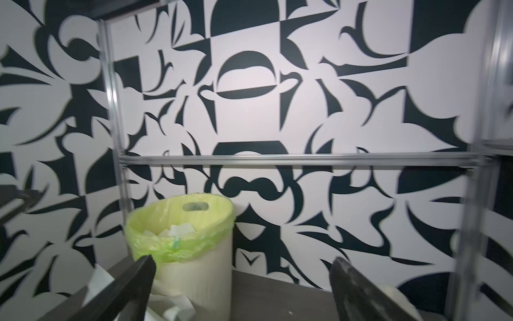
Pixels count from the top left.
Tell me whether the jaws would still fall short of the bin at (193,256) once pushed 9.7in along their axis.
Nope

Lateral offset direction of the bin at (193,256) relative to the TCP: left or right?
left

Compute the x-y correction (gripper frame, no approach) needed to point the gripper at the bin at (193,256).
Left: 4.2in, down: 8.7in

